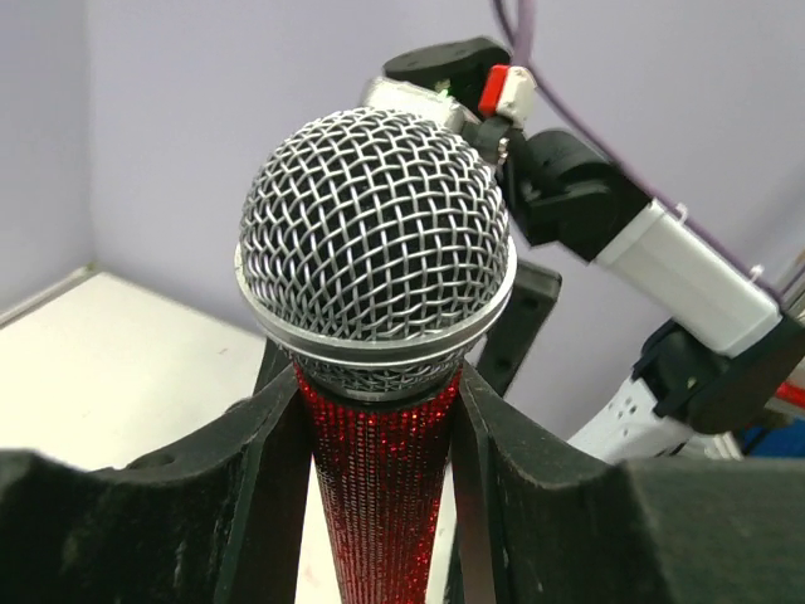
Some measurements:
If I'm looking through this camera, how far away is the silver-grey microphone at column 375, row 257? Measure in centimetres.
7.5 cm
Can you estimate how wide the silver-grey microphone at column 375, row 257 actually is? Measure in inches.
1.8 in
